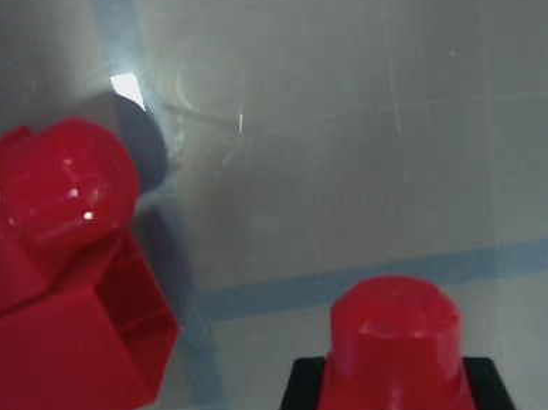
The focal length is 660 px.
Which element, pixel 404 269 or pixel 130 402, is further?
pixel 404 269

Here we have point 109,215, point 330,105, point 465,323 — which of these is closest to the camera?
point 109,215

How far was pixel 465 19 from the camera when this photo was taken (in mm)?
157

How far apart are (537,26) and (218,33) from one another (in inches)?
3.13

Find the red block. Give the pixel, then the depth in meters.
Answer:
(395, 379), 0.123 meters

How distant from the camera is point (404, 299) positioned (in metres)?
0.129

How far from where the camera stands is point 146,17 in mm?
159

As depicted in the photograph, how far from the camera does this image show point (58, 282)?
0.145 metres

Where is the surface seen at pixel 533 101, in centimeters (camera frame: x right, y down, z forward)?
(6.7, -2.7, 16.4)

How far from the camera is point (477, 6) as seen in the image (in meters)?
0.156

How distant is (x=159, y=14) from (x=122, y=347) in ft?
0.252

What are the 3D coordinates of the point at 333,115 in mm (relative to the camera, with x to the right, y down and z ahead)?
(15, -23, 166)

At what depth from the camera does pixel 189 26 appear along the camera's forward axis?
0.522 ft

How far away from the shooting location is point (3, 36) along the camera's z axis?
0.526ft

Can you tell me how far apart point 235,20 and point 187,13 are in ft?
0.038

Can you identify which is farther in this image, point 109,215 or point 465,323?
point 465,323

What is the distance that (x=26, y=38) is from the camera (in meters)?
0.161

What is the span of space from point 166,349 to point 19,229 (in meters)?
0.046
